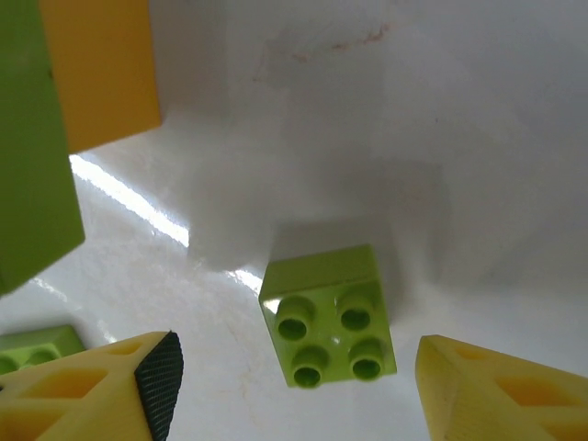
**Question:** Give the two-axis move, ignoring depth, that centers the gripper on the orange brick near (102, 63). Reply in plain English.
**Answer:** Lining the jaws up with the orange brick near (102, 63) requires a translation of 4.0 centimetres left and 6.8 centimetres up.

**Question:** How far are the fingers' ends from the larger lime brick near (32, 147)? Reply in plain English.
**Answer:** Right now, the larger lime brick near (32, 147) is 7.2 centimetres from the gripper tips.

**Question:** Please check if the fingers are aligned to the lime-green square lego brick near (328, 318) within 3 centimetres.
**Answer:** Yes.

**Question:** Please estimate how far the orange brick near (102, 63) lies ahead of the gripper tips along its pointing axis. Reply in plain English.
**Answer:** Along where the gripper points, the separation between its tips and the orange brick near (102, 63) is 0.9 centimetres.

